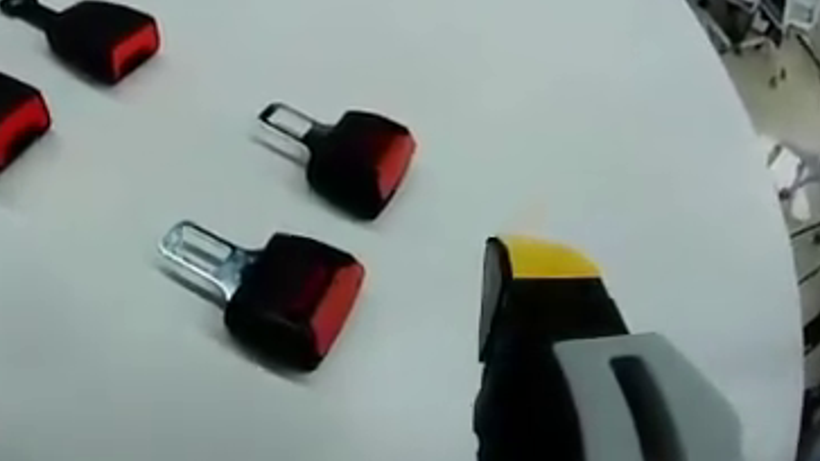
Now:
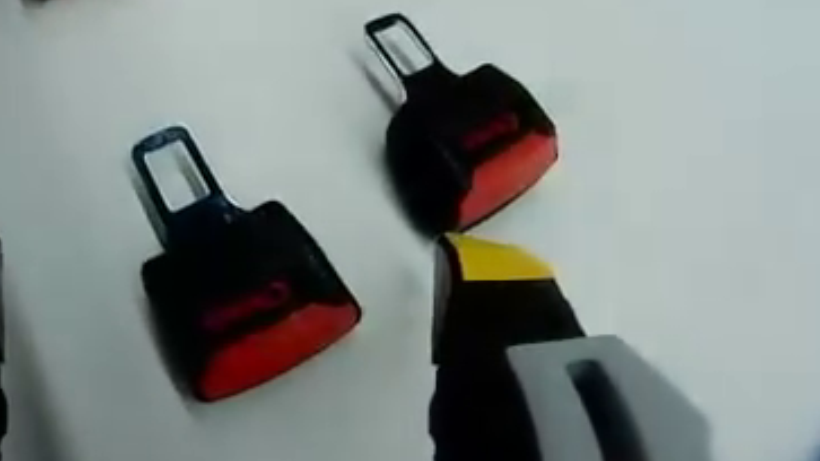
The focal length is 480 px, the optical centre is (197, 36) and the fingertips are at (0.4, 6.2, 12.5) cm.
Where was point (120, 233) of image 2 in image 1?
[171, 309]
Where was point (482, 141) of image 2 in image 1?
[373, 152]
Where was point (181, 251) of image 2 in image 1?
[248, 280]
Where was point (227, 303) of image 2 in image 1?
[298, 293]
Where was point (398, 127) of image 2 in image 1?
[318, 166]
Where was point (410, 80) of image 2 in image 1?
[305, 140]
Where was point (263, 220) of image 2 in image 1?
[279, 244]
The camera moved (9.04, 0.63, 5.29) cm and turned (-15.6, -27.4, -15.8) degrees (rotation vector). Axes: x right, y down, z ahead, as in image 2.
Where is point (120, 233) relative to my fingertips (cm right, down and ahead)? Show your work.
In image 1: (171, 309)
Lens distortion: noticeable, but triangulation still works here
Without the rotation = (171, 309) rotated by (15.6, 27.4, 15.8) degrees = (346, 181)
Disparity in x = 346 − 120 = 226 px
Pixels from centre = 346 − 197 = 149 px
Depth = (focal length × move right − pixels from centre × move ahead) / disparity = (480 × 9.04 − 149 × 5.29) / 226 = (4339.2 − 788.21) / 226 = 3550.99 / 226 = 15.7 cm
Right of the camera ≈ -2.7 cm
Down from the camera ≈ 6.9 cm
From the fingertips = (right, down, depth) − fingertips = (-2.7, 6.9, 15.7) − (0.4, 6.2, 12.5) = (-3.1, 0.7, 3.2) cm
Between the fingers? no
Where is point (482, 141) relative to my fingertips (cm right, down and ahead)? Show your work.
In image 1: (373, 152)
Lens distortion: too large to triangulate
Depth by eye ≈ 13.3 cm
Right of the camera ≈ 9.2 cm
Down from the camera ≈ 3.4 cm
From the fingertips = (right, down, depth) − fingertips = (9.2, 3.4, 13.3) − (0.4, 6.2, 12.5) = (8.8, -2.8, 0.8) cm
Between the fingers? no
